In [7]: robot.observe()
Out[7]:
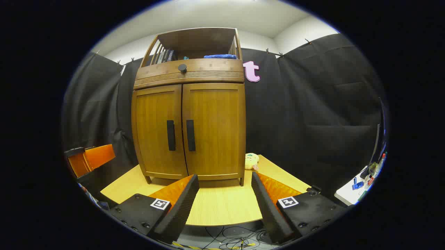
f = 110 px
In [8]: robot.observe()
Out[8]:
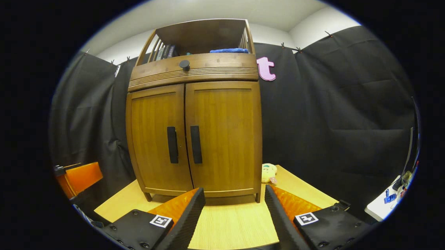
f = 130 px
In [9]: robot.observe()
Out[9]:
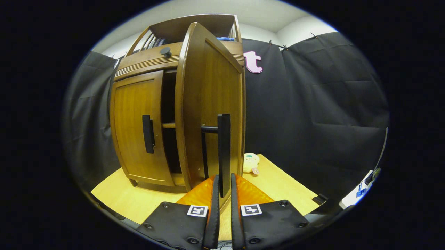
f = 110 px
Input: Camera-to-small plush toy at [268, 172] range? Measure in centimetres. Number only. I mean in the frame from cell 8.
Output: 70.5
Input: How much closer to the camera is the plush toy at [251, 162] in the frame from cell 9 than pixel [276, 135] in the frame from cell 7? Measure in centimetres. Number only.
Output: 84.9
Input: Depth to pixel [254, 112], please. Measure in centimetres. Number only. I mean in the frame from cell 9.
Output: 34.5
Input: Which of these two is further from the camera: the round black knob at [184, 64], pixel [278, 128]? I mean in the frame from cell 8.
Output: pixel [278, 128]
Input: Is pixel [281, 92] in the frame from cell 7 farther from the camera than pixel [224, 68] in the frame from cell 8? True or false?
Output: true
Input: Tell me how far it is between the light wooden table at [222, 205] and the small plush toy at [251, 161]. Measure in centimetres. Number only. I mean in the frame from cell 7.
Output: 44.2
